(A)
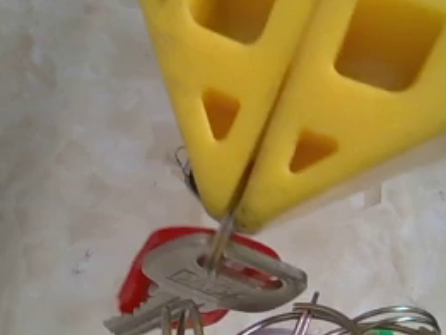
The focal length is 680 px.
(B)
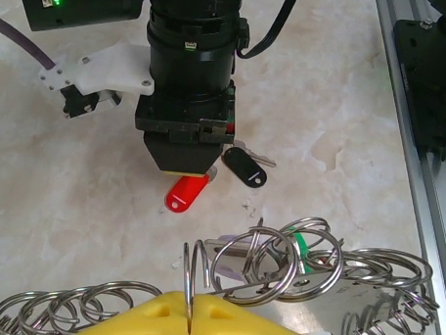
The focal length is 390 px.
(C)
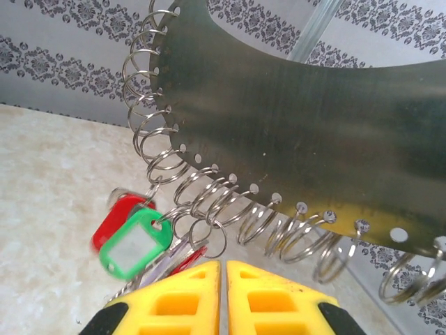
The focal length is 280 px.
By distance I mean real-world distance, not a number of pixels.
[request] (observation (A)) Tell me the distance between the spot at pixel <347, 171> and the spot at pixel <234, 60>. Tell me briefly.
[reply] I get 1.9 cm.
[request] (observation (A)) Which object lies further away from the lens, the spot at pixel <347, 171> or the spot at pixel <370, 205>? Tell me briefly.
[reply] I'd go with the spot at pixel <370, 205>.
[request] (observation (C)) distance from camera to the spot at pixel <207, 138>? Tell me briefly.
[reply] Around 11.9 cm.
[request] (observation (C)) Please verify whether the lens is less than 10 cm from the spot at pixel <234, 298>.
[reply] yes
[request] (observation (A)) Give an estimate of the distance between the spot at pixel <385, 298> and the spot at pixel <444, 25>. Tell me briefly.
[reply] Roughly 27.6 cm.
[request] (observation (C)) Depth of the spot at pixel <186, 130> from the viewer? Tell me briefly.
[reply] Roughly 12.5 cm.
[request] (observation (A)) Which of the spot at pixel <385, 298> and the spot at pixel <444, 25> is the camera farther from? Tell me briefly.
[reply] I'd go with the spot at pixel <385, 298>.
